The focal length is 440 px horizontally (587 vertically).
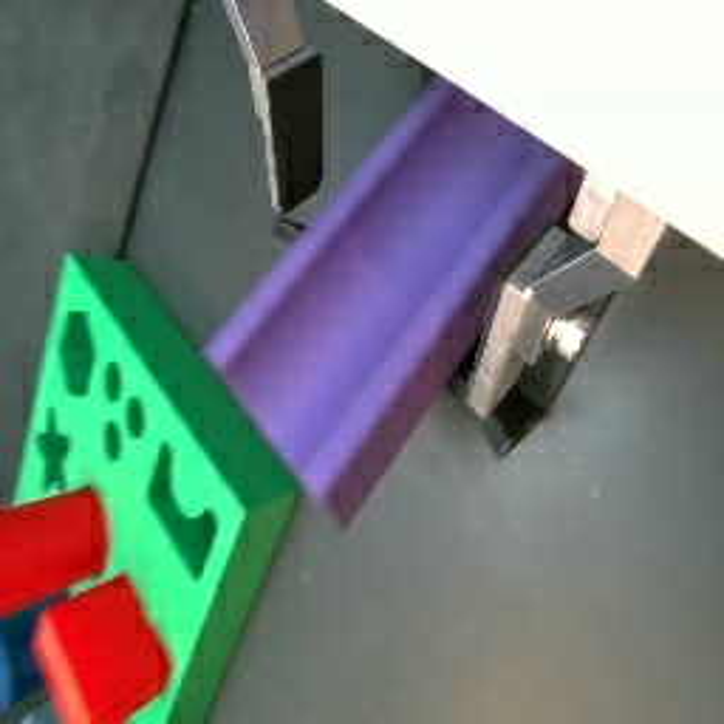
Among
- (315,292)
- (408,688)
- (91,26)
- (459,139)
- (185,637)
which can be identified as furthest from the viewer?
(91,26)

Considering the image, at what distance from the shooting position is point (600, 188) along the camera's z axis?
0.308ft

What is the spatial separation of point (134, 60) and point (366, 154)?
20.4 cm

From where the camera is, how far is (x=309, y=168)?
17.1 cm

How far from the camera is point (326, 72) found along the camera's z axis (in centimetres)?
26.9

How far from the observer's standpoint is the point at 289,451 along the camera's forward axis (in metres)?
0.149

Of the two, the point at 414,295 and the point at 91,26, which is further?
the point at 91,26

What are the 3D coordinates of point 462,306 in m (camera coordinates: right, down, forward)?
(0.035, -0.014, 0.143)

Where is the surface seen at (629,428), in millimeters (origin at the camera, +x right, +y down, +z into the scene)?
(119, 21, 190)

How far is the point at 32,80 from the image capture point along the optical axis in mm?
323

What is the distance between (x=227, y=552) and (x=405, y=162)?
0.186m

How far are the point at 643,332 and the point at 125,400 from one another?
0.304 m

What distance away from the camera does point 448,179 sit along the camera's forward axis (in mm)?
179

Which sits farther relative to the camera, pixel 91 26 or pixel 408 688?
pixel 91 26

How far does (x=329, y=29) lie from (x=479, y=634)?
0.272m

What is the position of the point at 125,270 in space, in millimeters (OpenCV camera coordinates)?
(-189, -59, 366)

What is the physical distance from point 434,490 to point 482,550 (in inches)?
1.30

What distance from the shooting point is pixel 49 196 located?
0.352 meters

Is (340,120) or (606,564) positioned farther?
(340,120)

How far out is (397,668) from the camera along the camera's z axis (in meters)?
0.253

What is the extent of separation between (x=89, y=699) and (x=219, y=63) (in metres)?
0.318

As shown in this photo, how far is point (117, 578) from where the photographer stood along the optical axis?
0.994ft

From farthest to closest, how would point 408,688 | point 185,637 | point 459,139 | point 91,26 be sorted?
point 91,26 > point 185,637 > point 408,688 > point 459,139
